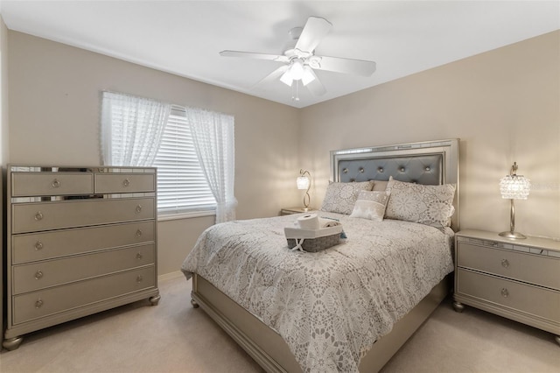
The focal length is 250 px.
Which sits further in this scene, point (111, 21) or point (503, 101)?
point (503, 101)

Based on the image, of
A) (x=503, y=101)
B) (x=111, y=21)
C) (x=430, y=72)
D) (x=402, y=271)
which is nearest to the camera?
(x=402, y=271)

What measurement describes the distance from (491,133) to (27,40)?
434 cm

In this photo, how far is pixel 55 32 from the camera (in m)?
2.13

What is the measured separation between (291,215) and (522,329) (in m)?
2.18

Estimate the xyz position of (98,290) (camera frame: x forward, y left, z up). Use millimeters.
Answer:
(2070, 1530, -874)

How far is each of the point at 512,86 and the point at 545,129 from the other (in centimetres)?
48

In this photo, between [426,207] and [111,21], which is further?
[426,207]

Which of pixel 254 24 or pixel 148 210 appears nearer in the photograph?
pixel 254 24

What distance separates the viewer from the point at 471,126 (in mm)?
2537

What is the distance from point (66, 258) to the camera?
194cm

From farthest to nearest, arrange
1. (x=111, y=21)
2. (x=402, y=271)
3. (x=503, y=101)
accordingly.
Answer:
(x=503, y=101) → (x=111, y=21) → (x=402, y=271)

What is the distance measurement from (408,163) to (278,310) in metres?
2.38

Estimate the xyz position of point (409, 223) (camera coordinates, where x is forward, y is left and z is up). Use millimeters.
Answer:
(2342, -1239, -355)

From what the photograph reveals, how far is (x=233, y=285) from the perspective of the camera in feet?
5.68

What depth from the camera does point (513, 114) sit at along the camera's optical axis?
90.1 inches

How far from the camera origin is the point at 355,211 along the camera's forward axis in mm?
2691

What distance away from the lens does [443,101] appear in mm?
2723

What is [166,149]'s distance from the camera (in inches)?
117

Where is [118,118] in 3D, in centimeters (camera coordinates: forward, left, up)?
(258, 169, 71)

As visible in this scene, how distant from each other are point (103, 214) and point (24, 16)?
1649mm

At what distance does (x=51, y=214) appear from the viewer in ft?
6.14

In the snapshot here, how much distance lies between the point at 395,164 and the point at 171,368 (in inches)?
115
